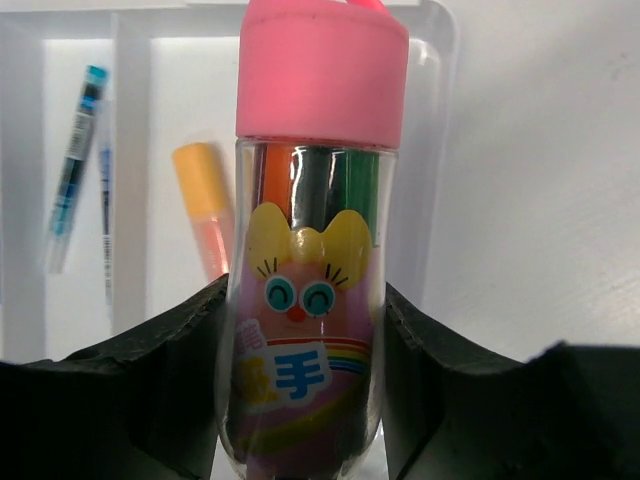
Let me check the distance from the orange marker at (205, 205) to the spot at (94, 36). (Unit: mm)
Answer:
135
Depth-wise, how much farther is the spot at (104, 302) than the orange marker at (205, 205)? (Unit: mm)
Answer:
36
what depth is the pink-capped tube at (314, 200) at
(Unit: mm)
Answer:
94
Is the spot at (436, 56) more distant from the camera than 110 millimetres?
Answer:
yes
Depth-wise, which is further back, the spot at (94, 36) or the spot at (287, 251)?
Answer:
spot at (94, 36)
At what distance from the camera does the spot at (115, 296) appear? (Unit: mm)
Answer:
252
